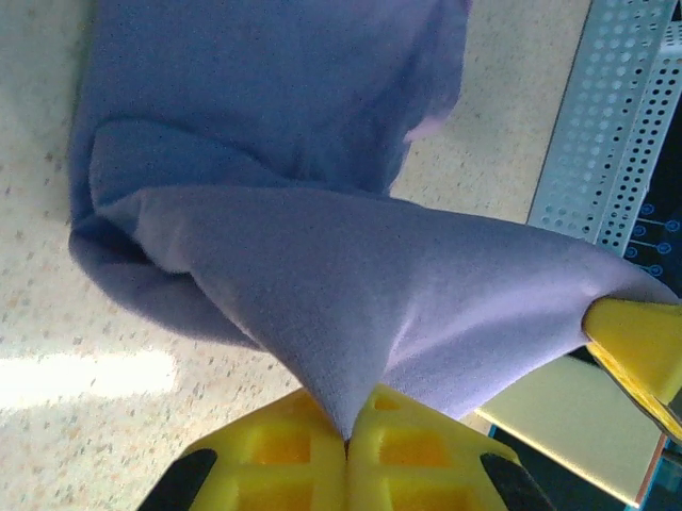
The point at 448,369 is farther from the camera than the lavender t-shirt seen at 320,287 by 0.052 m.
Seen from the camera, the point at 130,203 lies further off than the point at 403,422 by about 0.073 m.
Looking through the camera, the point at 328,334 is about 0.078 m away.
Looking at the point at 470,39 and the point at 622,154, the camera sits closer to the point at 470,39.
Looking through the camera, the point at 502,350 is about 0.152 m away.
